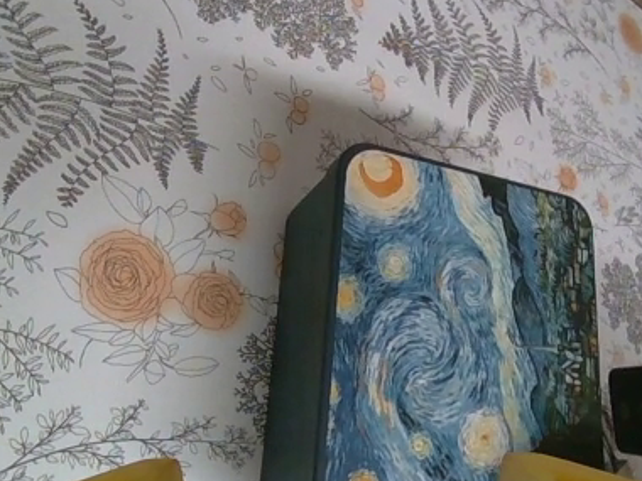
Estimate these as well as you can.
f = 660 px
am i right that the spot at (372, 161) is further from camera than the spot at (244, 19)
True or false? false
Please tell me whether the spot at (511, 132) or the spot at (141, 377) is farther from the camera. The spot at (511, 132) is the more distant one.
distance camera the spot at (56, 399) About 25.1 cm.
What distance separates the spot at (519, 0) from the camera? The camera is 50.3 cm from the spot at (519, 0).
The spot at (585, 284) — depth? It's 29.3 cm away.
